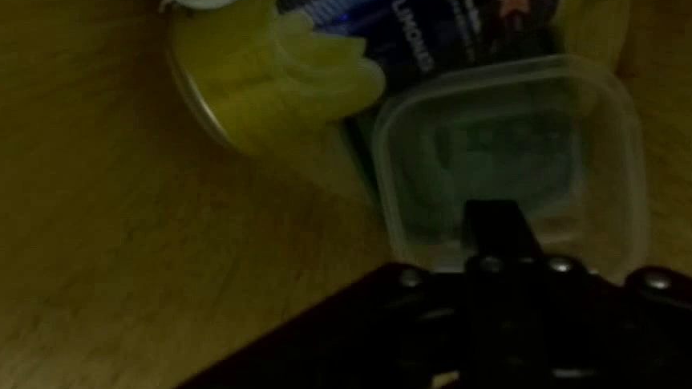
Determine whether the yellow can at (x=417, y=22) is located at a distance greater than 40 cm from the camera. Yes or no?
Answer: no
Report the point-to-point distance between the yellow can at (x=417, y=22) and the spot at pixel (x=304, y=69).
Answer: approximately 3.5 cm
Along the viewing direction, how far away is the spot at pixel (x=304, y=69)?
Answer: approximately 16.8 cm
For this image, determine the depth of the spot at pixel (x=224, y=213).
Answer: approximately 22.1 cm
